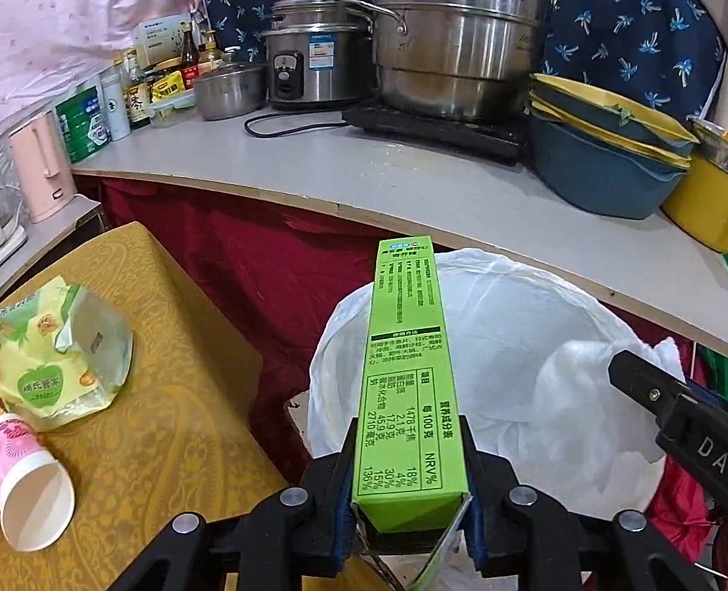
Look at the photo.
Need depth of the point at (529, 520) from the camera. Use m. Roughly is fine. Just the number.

0.06

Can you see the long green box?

yes

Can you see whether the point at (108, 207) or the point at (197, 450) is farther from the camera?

point at (108, 207)

